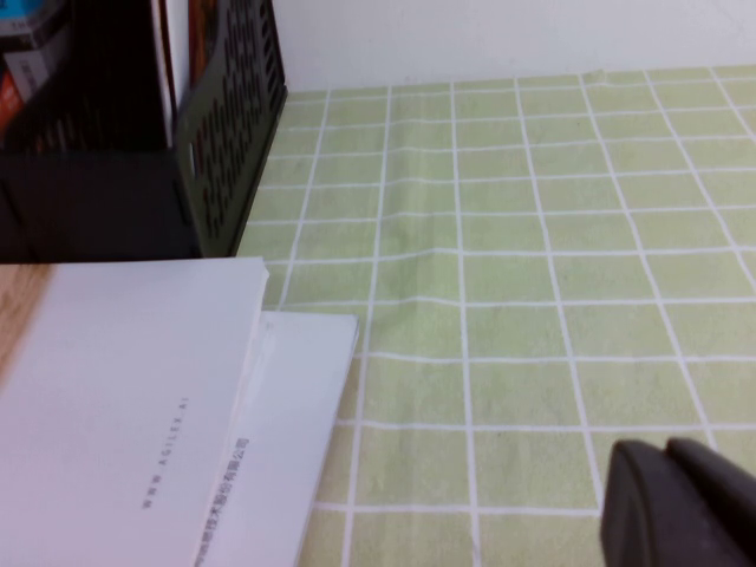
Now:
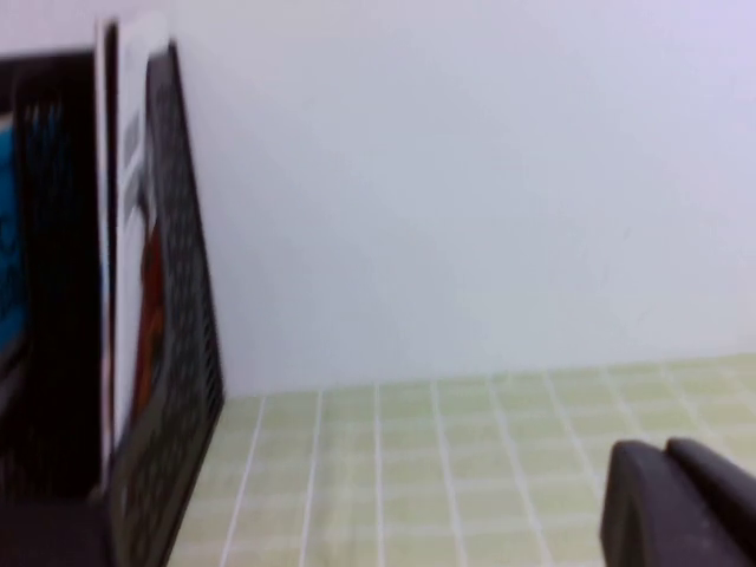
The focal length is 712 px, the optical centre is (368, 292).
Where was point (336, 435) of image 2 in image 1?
[408, 129]
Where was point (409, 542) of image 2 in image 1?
[488, 229]
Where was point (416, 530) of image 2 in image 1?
[495, 219]
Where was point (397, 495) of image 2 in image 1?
[475, 186]
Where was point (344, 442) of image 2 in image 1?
[417, 136]
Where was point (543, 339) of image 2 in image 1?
[650, 27]
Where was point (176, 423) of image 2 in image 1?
[240, 99]
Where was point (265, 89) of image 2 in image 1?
out of view
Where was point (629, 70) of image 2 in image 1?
out of view
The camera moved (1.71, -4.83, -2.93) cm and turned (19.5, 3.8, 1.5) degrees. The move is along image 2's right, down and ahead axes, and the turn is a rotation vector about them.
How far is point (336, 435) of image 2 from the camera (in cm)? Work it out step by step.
Same point in image 1: (408, 129)
Lens distortion: small
Without the rotation = (408, 129) rotated by (-19.5, -3.8, -1.5) degrees = (359, 374)
Shift in y = 374 - 435 = -61 px
Pixels from centre = 374 - 292 = 82 px
Depth = (focal length × move down - pixels from centre × move ahead) / shift = (712 × (-4.83) - 82 × (-2.93)) / (-61) = (-3438.96 - (-240.26)) / (-61) = -3198.7 / (-61) = 52.4 cm
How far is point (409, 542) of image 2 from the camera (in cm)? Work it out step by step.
Same point in image 1: (488, 229)
Lens distortion: small
Without the rotation = (488, 229) rotated by (-19.5, -3.8, -1.5) degrees = (444, 472)
Shift in y = 472 - 542 = -70 px
Pixels from centre = 472 - 292 = 180 px
Depth = (focal length × move down - pixels from centre × move ahead) / shift = (712 × (-4.83) - 180 × (-2.93)) / (-70) = (-3438.96 - (-527.4)) / (-70) = -2911.56 / (-70) = 41.6 cm
